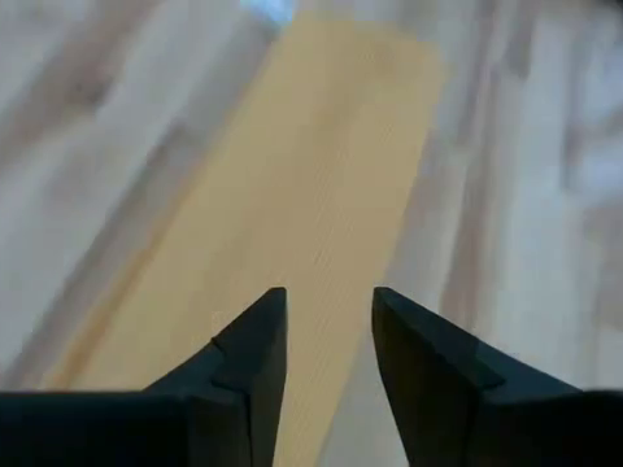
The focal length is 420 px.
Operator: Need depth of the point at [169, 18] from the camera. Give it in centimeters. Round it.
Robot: roughly 35 centimeters
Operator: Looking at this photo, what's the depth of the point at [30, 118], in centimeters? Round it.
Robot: roughly 28 centimeters
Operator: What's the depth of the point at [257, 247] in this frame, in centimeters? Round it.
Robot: roughly 28 centimeters
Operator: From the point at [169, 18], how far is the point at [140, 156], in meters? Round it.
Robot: roughly 0.14 meters
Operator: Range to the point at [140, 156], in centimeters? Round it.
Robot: roughly 29 centimeters
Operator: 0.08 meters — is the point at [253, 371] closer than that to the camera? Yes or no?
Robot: yes
